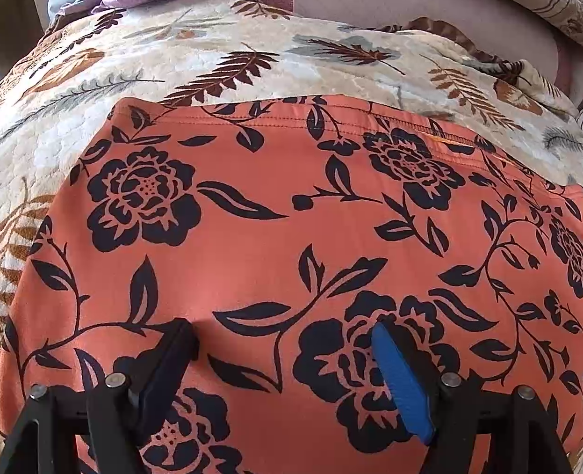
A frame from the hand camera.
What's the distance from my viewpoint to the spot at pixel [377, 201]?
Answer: 0.154 m
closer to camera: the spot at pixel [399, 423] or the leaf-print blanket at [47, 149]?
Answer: The spot at pixel [399, 423]
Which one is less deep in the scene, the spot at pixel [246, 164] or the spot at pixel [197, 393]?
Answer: The spot at pixel [197, 393]
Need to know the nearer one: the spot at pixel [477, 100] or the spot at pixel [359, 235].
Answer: The spot at pixel [359, 235]
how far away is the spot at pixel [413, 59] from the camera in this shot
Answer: 0.333 m
